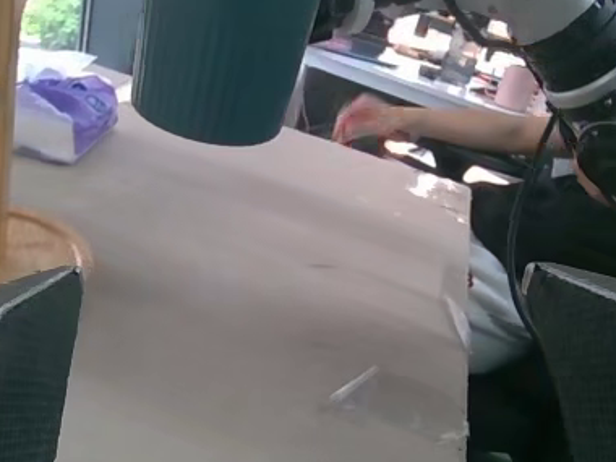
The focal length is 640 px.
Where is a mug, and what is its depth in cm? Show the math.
Location: (231, 13)
Edge pixels: (145, 3), (306, 39)
Size in the image = sqrt((306 - 145)^2 + (39 - 3)^2) = 165 px
Actual size: about 7.8 cm
Distance = focal length * actual size / size in the image = 640 * 7.8 / 165 = 30.3 cm
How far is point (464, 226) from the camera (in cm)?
62.1
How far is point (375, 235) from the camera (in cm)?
54.9
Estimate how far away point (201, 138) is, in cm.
31.3
